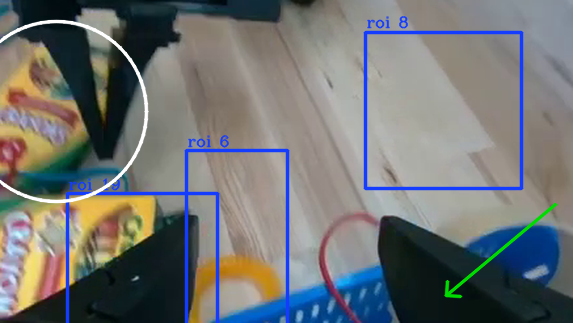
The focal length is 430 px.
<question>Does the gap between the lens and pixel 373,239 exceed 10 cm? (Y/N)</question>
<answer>Y.</answer>
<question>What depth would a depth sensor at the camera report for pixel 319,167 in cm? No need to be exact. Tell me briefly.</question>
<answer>It's roughly 26 cm from the lens.</answer>
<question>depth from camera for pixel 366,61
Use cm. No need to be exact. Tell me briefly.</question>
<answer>About 31 cm from the camera.</answer>
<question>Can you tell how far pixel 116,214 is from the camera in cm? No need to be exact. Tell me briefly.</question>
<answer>That's 20 cm.</answer>
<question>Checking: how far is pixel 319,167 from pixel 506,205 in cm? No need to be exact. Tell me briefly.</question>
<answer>They're about 11 cm apart.</answer>
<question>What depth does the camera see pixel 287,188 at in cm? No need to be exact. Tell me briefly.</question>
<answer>Looks like 25 cm.</answer>
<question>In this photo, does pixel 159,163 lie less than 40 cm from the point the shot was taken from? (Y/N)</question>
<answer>Y.</answer>
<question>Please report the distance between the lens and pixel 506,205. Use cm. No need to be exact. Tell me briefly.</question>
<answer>It's 26 cm away.</answer>
